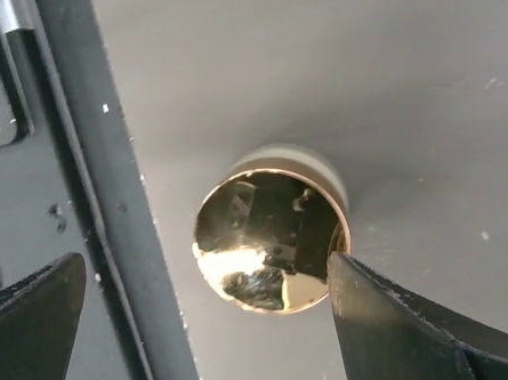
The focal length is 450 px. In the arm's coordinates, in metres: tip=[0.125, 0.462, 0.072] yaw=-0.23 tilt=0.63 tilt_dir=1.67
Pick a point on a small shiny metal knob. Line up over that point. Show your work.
Small shiny metal knob: pixel (271, 224)
Where the gripper would land: (214, 248)
Gap right in the picture ≈ 0.020 m
Gap up in the picture ≈ 0.012 m
Picture right, in the arm's axes = (cos(yaw), sin(yaw)) = (cos(-0.23), sin(-0.23)) = (0.974, -0.228)
Picture up, in the arm's axes = (-sin(yaw), cos(yaw)) = (0.228, 0.974)
Move = gap right · picture right + gap up · picture up = 0.020 · (0.974, -0.228) + 0.012 · (0.228, 0.974) = (0.022, 0.007) m
Goal = tip + move = (0.125, 0.462) + (0.022, 0.007) = (0.147, 0.469) m
Distance to move = √(0.022² + 0.007²) = 0.023 m
Lined up before the move (within 0.02 m)? 0.023 ≥ 0.02, so no
